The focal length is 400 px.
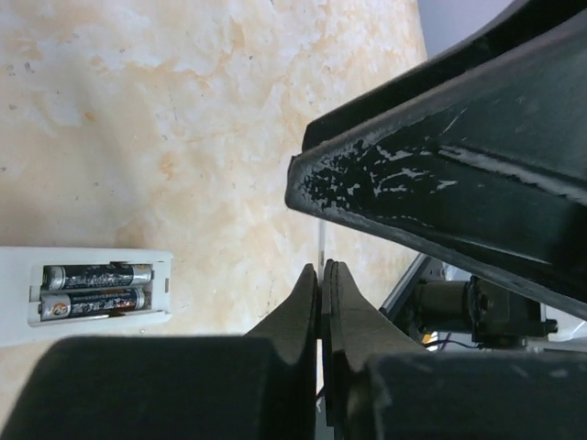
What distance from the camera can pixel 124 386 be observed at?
1.25 inches

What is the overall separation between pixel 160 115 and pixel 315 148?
0.518 ft

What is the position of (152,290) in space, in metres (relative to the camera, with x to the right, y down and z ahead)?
(-0.066, 0.033, 0.192)

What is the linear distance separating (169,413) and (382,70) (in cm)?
48.9

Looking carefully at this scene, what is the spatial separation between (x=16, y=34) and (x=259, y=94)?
147 millimetres

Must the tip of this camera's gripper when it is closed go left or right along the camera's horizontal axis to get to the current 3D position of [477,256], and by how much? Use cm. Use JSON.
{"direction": "right", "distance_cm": 3.0}

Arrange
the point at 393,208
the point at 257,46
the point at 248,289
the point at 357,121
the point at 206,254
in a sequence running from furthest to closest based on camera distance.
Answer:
the point at 257,46 > the point at 248,289 > the point at 206,254 > the point at 357,121 > the point at 393,208

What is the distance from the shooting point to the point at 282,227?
301mm

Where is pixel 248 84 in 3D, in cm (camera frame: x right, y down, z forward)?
(-3.1, -9.5, 28.2)

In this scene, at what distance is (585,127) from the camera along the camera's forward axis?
7.7 cm

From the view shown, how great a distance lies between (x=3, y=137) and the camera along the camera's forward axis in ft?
0.550

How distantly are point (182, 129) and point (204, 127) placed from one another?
1.6 centimetres

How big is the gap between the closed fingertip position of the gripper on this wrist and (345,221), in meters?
0.056

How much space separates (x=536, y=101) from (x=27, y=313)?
0.174 m

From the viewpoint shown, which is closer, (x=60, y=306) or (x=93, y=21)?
(x=60, y=306)

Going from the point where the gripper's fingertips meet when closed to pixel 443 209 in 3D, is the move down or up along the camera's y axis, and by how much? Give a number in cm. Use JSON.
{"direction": "up", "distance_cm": 2.2}

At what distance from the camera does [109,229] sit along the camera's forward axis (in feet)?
0.653

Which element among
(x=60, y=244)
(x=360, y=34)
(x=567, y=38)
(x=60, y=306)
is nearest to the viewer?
(x=567, y=38)

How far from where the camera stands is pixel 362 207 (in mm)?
94

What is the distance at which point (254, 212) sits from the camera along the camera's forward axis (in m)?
0.278

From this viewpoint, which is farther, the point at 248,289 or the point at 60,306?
the point at 248,289

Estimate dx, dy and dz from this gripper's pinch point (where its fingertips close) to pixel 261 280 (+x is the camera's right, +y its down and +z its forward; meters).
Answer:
(-0.034, 0.023, 0.131)

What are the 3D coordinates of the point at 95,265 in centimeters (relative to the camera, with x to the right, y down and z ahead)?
(-8.3, 1.9, 17.4)

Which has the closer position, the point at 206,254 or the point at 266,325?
the point at 266,325

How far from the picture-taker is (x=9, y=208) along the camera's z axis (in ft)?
0.551

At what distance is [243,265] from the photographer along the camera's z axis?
0.877 ft

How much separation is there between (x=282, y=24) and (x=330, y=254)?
0.637ft
